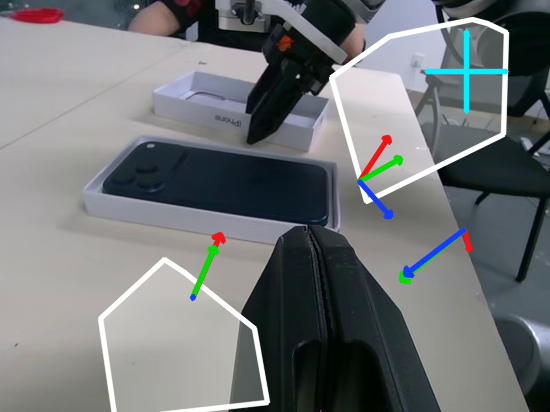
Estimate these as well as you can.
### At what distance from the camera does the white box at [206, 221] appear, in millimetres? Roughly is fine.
218

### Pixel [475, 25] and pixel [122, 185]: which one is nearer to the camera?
pixel [122, 185]

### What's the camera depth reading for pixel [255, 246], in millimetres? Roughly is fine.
221

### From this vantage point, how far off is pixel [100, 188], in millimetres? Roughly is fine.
227

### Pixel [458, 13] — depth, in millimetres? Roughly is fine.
284

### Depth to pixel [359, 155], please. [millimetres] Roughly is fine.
341

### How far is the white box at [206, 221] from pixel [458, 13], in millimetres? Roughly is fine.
278

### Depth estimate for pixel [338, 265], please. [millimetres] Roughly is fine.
71

